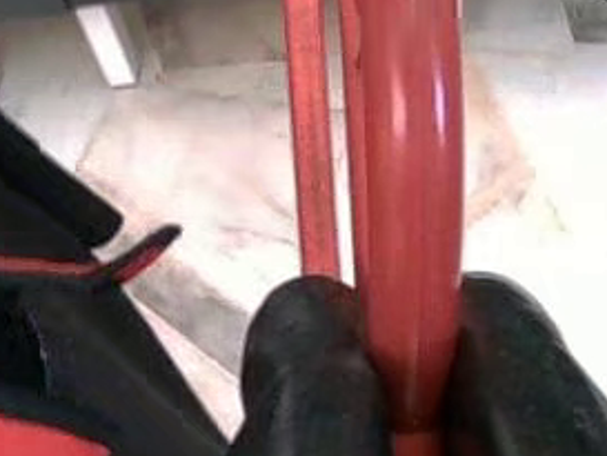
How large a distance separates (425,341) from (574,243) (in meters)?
0.89

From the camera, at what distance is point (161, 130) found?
107.8 cm

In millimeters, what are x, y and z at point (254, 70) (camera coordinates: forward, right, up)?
(1109, -60, 191)

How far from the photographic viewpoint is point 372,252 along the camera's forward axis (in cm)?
7.7

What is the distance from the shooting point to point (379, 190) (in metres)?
0.07

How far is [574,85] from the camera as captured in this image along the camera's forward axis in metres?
1.03

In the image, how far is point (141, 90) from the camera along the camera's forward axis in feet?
3.66

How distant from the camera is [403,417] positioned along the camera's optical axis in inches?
3.15

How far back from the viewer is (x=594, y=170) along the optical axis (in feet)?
3.19

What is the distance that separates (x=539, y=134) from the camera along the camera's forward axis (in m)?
1.00

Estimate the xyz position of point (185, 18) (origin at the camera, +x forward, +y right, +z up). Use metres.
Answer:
(1.169, -0.152, 0.267)

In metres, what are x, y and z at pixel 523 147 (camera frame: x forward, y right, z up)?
(0.999, 0.240, 0.087)

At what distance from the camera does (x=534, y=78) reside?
3.435 ft

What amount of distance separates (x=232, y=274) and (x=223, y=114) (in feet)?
0.71
